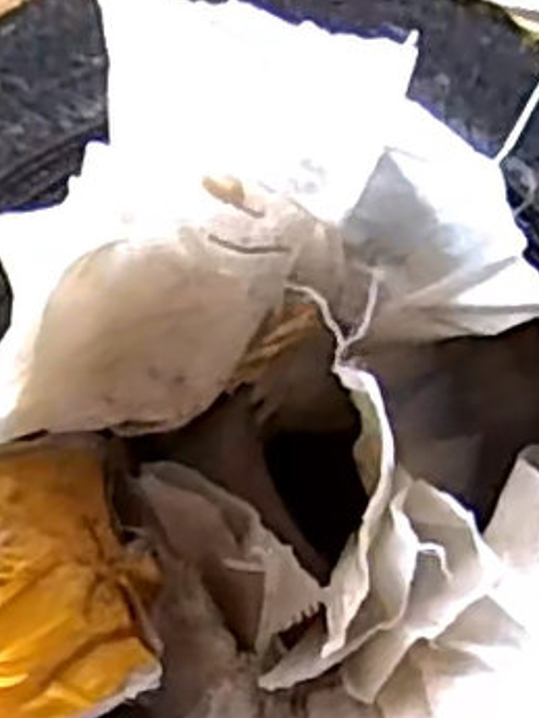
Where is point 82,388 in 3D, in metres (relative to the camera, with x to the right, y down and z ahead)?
(-0.062, 0.010, 0.419)

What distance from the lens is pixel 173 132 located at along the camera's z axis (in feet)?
1.33

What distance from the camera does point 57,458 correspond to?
45.6 centimetres

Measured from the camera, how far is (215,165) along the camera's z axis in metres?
0.41

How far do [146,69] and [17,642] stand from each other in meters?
0.19

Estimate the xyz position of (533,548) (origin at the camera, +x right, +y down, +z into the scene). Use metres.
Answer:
(0.083, 0.060, 0.400)

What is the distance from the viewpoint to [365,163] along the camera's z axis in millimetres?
408

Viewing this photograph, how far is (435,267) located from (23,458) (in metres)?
0.16

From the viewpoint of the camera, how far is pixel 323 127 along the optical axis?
405 millimetres

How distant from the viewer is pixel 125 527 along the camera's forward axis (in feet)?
1.52

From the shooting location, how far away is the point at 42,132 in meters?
0.43

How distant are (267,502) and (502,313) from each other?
123 millimetres

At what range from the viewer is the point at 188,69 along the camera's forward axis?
39.6 cm

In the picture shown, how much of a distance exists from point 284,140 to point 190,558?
0.507 ft

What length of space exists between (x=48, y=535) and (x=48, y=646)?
0.04 metres

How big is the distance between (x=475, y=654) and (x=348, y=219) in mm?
149

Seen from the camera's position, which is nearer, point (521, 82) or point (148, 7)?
point (148, 7)

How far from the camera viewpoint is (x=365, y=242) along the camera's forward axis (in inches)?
17.21

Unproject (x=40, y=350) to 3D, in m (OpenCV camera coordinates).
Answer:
(-0.071, -0.002, 0.396)
